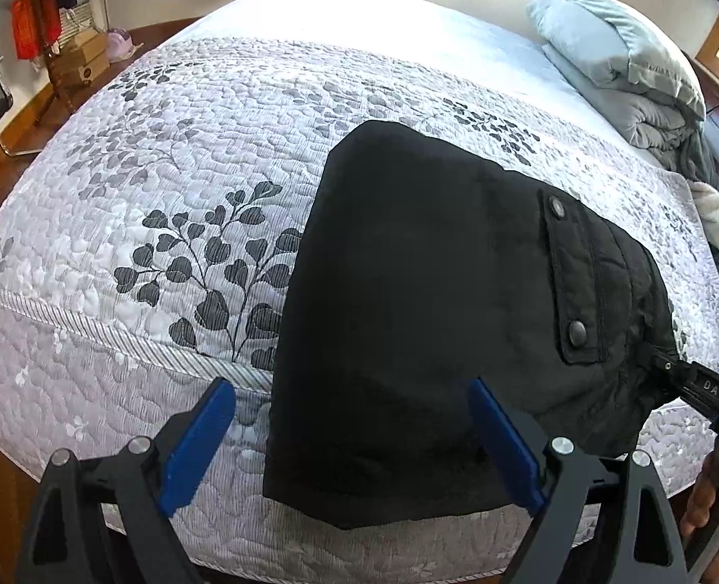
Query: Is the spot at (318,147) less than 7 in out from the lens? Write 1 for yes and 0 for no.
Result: 0
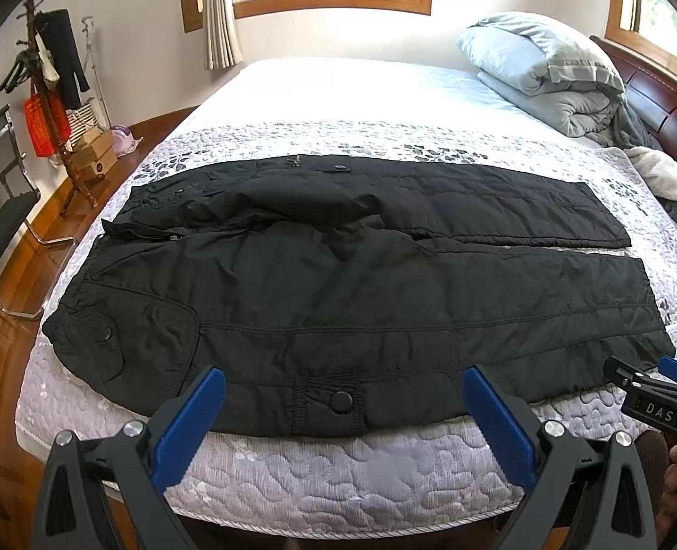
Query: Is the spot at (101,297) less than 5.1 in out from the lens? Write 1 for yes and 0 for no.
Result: 0
